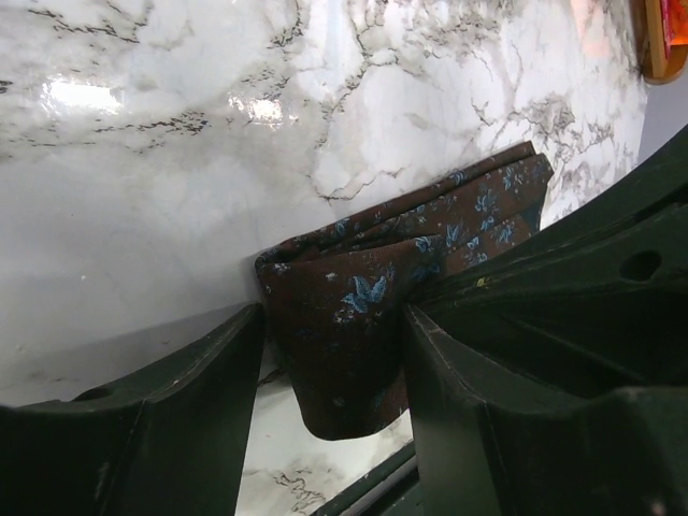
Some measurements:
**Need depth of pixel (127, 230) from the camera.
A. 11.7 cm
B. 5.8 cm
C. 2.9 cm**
A

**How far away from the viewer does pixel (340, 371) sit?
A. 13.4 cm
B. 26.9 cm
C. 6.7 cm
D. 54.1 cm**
A

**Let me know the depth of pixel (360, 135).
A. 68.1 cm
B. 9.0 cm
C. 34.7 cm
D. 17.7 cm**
D

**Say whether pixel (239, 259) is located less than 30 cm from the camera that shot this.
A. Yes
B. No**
A

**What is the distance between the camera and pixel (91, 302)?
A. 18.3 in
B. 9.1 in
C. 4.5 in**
C

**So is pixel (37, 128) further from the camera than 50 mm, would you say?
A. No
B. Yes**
B

